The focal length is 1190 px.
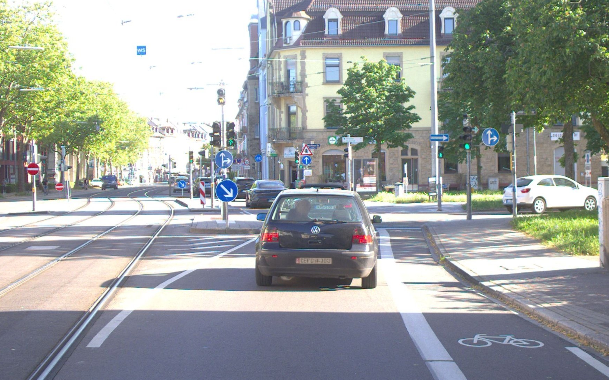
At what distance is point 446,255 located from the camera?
24.3m

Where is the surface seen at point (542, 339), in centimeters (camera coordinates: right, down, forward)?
(232, 145, 1164)

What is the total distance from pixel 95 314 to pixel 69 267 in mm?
6971

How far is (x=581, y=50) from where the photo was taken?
23.7 metres

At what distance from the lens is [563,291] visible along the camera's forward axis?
1551cm

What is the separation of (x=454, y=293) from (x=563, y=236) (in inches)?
380

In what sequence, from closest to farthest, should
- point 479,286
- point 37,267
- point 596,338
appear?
1. point 596,338
2. point 479,286
3. point 37,267

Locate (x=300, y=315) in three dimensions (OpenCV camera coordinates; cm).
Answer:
(-5, 140, 1342)

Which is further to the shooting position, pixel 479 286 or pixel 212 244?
pixel 212 244

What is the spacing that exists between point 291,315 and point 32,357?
12.8 feet

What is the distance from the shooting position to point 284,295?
51.7ft

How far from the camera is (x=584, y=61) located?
24158 millimetres

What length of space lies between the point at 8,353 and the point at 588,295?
762 centimetres

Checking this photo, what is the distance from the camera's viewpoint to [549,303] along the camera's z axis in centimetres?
1427

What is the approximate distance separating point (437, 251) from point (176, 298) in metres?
11.1

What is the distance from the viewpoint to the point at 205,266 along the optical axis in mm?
20159

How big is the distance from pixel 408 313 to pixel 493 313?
985 mm

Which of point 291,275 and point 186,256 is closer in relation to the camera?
point 291,275

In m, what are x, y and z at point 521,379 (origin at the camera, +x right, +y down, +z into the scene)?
(1.69, 1.47, 9.29)

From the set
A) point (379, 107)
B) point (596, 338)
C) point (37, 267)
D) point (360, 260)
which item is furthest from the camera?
point (379, 107)

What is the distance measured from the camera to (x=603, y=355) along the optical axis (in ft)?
34.9

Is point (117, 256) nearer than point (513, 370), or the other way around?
point (513, 370)

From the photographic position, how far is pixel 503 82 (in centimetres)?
3244
